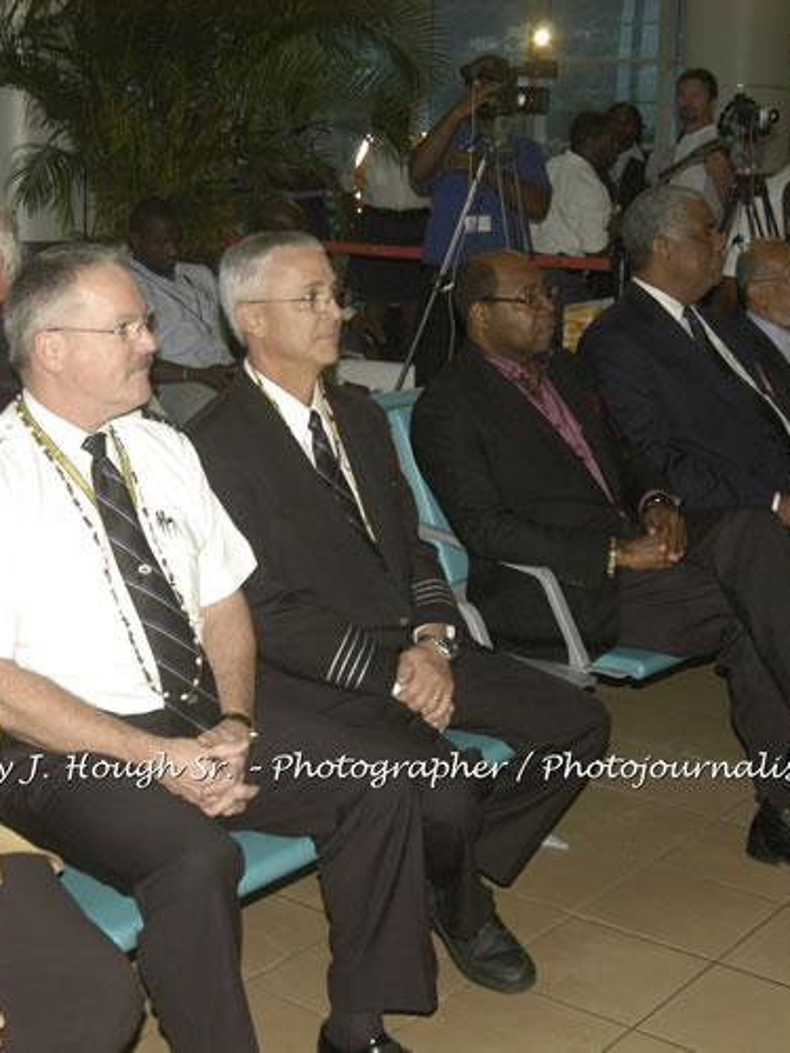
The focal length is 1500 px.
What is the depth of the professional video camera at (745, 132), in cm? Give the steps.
Edges: (759, 103), (735, 165)
Actual size ~ 31.7 cm
Size in the image = sqrt((759 - 735)**2 + (165 - 103)**2) = 66 px
Depth = focal length * actual size / size in the image = 1500 * 31.7 / 66 = 720.5 cm
